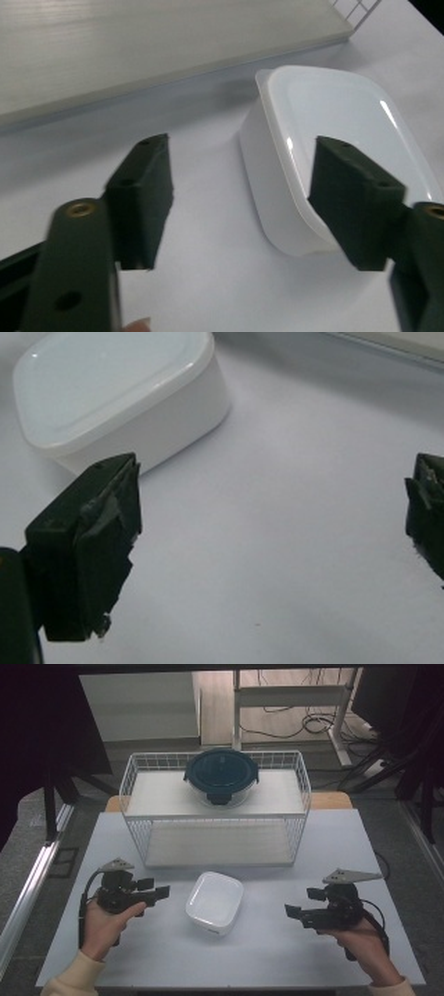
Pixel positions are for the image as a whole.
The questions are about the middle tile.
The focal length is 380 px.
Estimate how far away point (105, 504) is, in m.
0.079
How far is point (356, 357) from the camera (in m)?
0.263
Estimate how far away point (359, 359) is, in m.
0.261
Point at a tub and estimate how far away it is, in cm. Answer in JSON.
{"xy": [121, 369], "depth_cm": 22.3}
